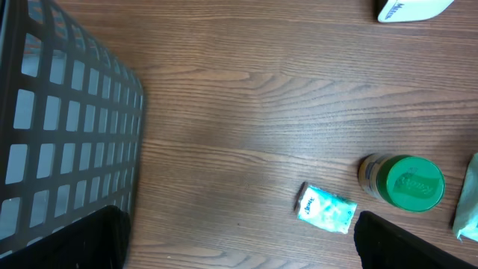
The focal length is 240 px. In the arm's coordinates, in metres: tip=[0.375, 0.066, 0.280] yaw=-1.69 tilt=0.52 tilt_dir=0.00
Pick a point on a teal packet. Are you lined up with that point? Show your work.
Teal packet: pixel (326, 210)
Going straight down, the gripper lands at: (251, 167)
Error right in the picture ~ 0.107 m
Error up in the picture ~ -0.057 m
Picture right, in the arm's axes = (cos(yaw), sin(yaw)) = (cos(-1.69), sin(-1.69)) = (-0.119, -0.993)
Picture up, in the arm's axes = (-sin(yaw), cos(yaw)) = (0.993, -0.119)
Move = error right * picture right + error up * picture up = 0.107 * (-0.119, -0.993) + (-0.057) * (0.993, -0.119) = (-0.069, -0.099) m
Goal = tip + move = (0.375, 0.066) + (-0.069, -0.099) = (0.306, -0.033) m
Length of the move = sqrt((-0.069)**2 + (-0.099)**2) = 0.121 m
Lined up (within 0.02 m)? 0.121 >= 0.02, so no
